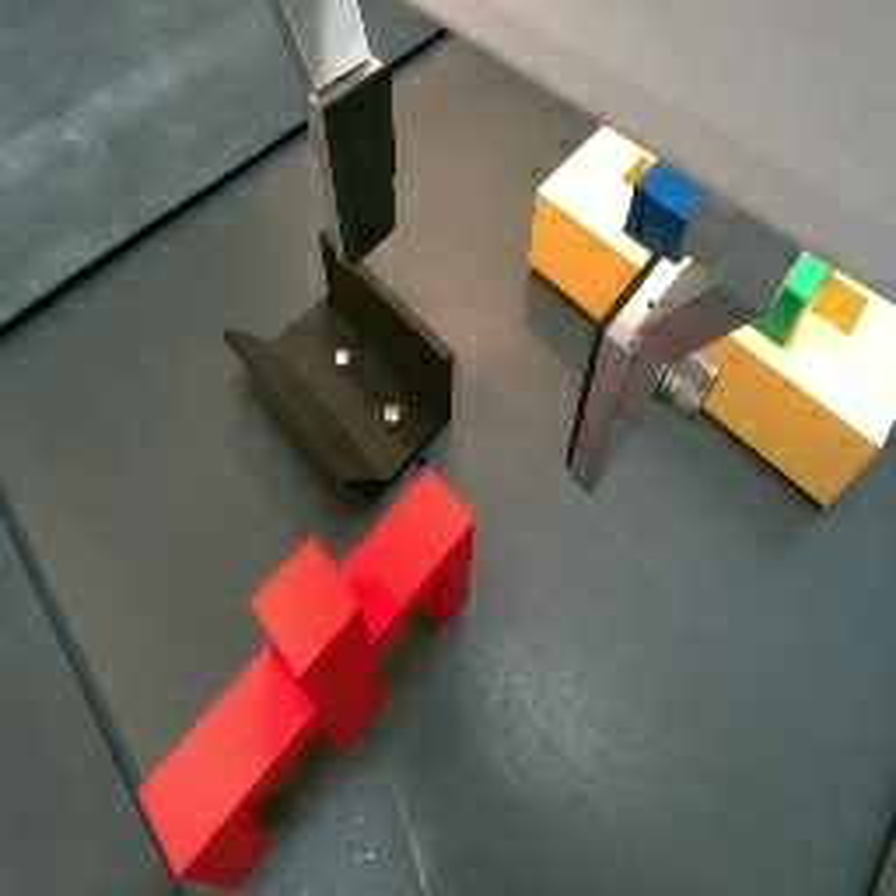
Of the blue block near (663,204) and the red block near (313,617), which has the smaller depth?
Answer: the red block
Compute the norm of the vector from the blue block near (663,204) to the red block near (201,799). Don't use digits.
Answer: thirty-three centimetres
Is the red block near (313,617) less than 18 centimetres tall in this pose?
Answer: yep
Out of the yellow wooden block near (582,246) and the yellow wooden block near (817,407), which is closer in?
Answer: the yellow wooden block near (817,407)
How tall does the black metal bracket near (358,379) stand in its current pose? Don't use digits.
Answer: four centimetres
